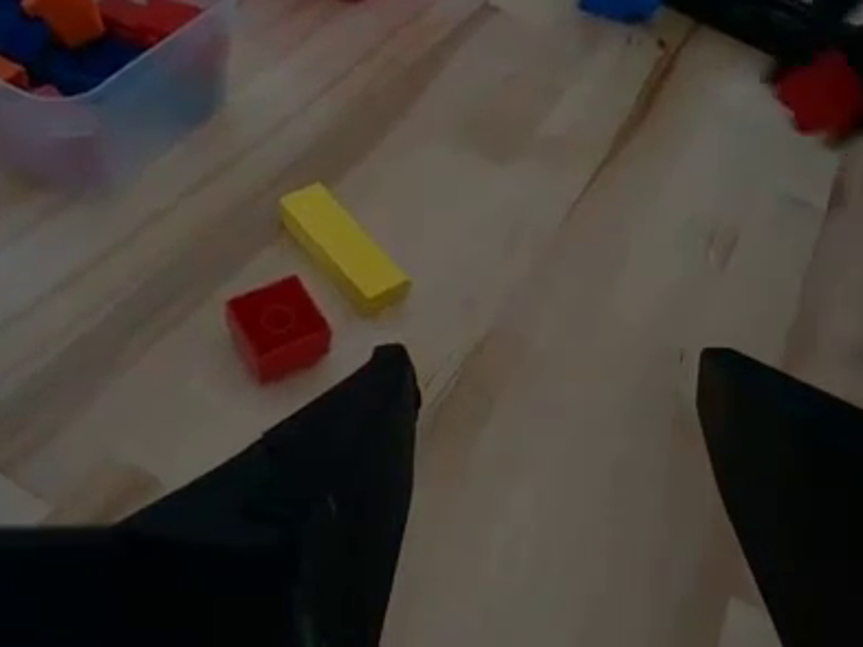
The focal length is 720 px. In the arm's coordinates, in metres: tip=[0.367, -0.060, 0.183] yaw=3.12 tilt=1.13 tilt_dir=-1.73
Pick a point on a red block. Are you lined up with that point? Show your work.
Red block: at (278, 324)
Spot straight below the gripper: below the image
Error right in the image ≈ -0.060 m
Error up in the image ≈ 0.121 m
Image right, in the arm's axes = (cos(yaw), sin(yaw)) = (cos(3.12), sin(3.12)) = (-1.000, 0.022)
Image up, in the arm's axes = (-sin(yaw), cos(yaw)) = (-0.022, -1.000)
Move = error right · image right + error up · image up = -0.060 · (-1.000, 0.022) + 0.121 · (-0.022, -1.000) = (0.057, -0.122) m
New position = tip + move = (0.367, -0.060) + (0.057, -0.122) = (0.424, -0.182) m
Length of the move = √(0.057² + (-0.122)²) = 0.135 m
Lined up (within 0.02 m)? 0.135 ≥ 0.02, so no
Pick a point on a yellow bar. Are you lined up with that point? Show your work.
Yellow bar: at (315, 218)
Spot straight below the gripper: below the image
Error right in the image ≈ -0.056 m
Error up in the image ≈ 0.187 m
Image right, in the arm's axes = (cos(yaw), sin(yaw)) = (cos(3.12), sin(3.12)) = (-1.000, 0.022)
Image up, in the arm's axes = (-sin(yaw), cos(yaw)) = (-0.022, -1.000)
Move = error right · image right + error up · image up = -0.056 · (-1.000, 0.022) + 0.187 · (-0.022, -1.000) = (0.052, -0.188) m
New position = tip + move = (0.367, -0.060) + (0.052, -0.188) = (0.419, -0.248) m
Length of the move = √(0.052² + (-0.188)²) = 0.195 m
Lined up (within 0.02 m)? 0.195 ≥ 0.02, so no
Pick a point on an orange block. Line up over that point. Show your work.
Orange block: at (58, 1)
Spot straight below the gripper: below the image
Error right in the image ≈ -0.195 m
Error up in the image ≈ 0.261 m
Image right, in the arm's axes = (cos(yaw), sin(yaw)) = (cos(3.12), sin(3.12)) = (-1.000, 0.022)
Image up, in the arm's axes = (-sin(yaw), cos(yaw)) = (-0.022, -1.000)
Move = error right · image right + error up · image up = -0.195 · (-1.000, 0.022) + 0.261 · (-0.022, -1.000) = (0.189, -0.265) m
New position = tip + move = (0.367, -0.060) + (0.189, -0.265) = (0.556, -0.325) m
Length of the move = √(0.189² + (-0.265)²) = 0.325 m
Lined up before the move (within 0.02 m)? 0.325 ≥ 0.02, so no
